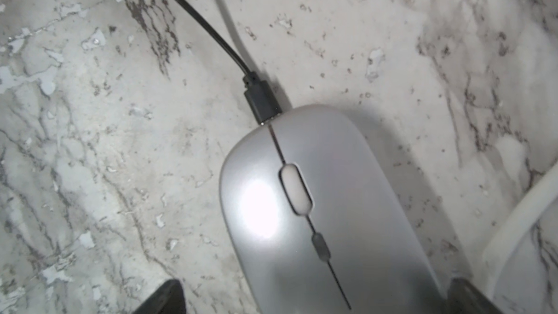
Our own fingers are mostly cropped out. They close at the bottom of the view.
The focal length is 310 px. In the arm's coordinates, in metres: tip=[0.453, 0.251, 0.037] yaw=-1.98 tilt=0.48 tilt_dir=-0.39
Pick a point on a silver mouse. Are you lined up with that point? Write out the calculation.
Silver mouse: at (331, 231)
Going straight down, the gripper lands at: (308, 300)
Error right in the picture ≈ 0.007 m
Error up in the picture ≈ 0.021 m
Picture right, in the arm's axes = (cos(yaw), sin(yaw)) = (cos(-1.98), sin(-1.98)) = (-0.398, -0.917)
Picture up, in the arm's axes = (-sin(yaw), cos(yaw)) = (0.917, -0.398)
Move = error right · picture right + error up · picture up = 0.007 · (-0.398, -0.917) + 0.021 · (0.917, -0.398) = (0.016, -0.015) m
Goal = tip + move = (0.453, 0.251) + (0.016, -0.015) = (0.469, 0.236) m
Distance to move = √(0.016² + (-0.015)²) = 0.022 m
Lined up (within 0.02 m)? 0.022 ≥ 0.02, so no
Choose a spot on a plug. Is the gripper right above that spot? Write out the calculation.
Plug: at (264, 101)
Going straight down, the gripper lands at: (308, 300)
Error right in the picture ≈ -0.017 m
Error up in the picture ≈ 0.058 m
Picture right, in the arm's axes = (cos(yaw), sin(yaw)) = (cos(-1.98), sin(-1.98)) = (-0.398, -0.917)
Picture up, in the arm's axes = (-sin(yaw), cos(yaw)) = (0.917, -0.398)
Move = error right · picture right + error up · picture up = -0.017 · (-0.398, -0.917) + 0.058 · (0.917, -0.398) = (0.060, -0.007) m
Goal = tip + move = (0.453, 0.251) + (0.060, -0.007) = (0.513, 0.244) m
Distance to move = √(0.060² + (-0.007)²) = 0.060 m
Lined up (within 0.02 m)? 0.060 ≥ 0.02, so no
